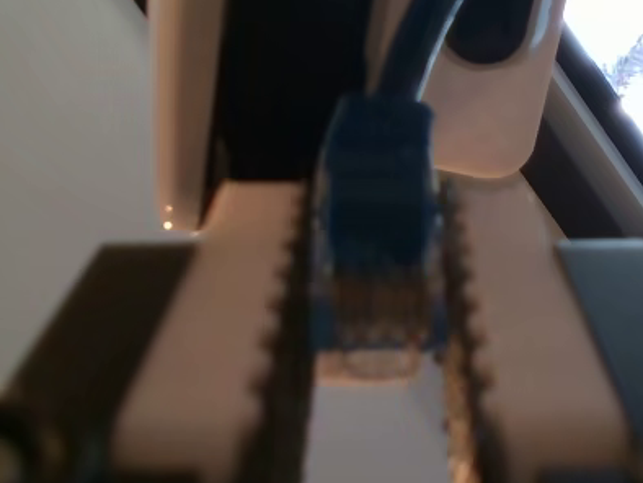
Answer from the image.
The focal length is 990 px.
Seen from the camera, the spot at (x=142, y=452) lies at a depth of 0.077 metres.
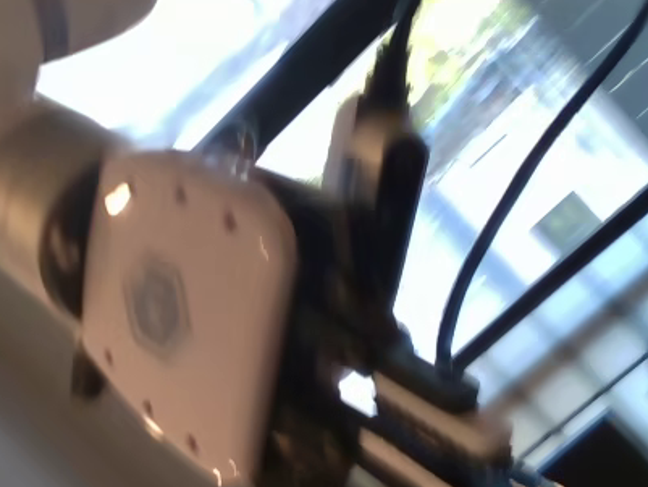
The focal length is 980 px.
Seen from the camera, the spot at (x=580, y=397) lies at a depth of 2.633 metres.
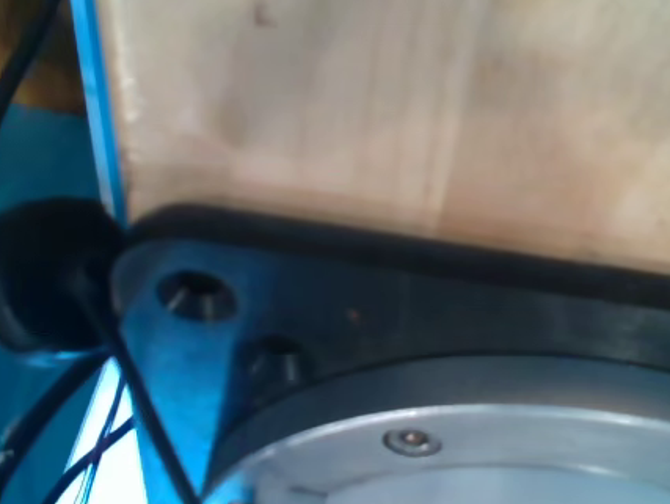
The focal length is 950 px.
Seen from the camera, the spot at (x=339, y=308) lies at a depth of 0.129 metres.
